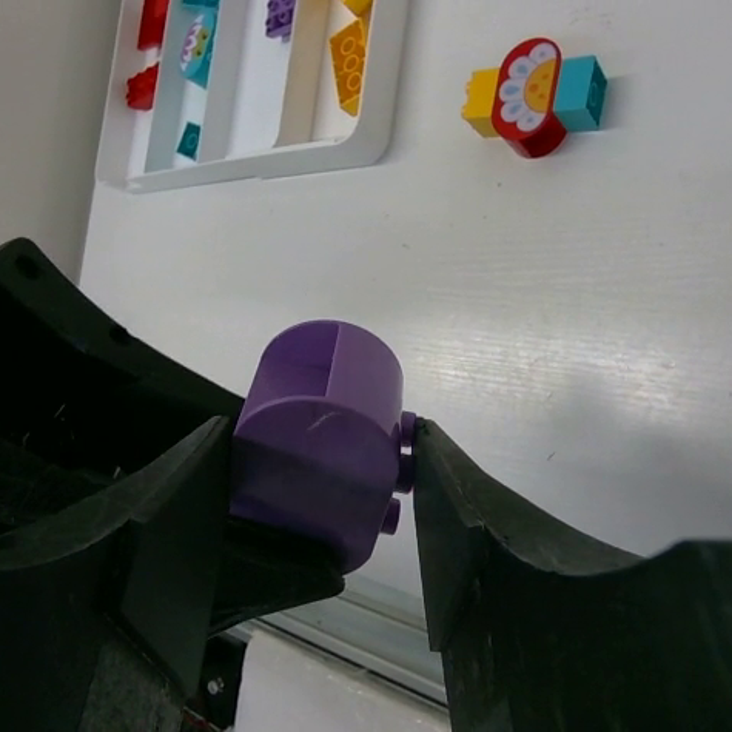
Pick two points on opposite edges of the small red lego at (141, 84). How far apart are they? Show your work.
True size ≈ 3.8 cm
Edge pixels: (137, 108), (144, 70)
Apparent size = √((144 - 137)² + (108 - 70)²) = 39 px
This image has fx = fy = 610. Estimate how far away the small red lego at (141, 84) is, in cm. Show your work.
Distance = focal length × true size / apparent size = 610 × 3.8 / 39 = 59.4 cm
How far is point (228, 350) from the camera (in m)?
0.531
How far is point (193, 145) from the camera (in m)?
0.554
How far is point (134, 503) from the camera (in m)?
0.092
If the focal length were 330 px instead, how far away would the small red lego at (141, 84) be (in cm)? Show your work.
Distance = focal length × true size / apparent size = 330 × 3.8 / 39 = 32.2 cm
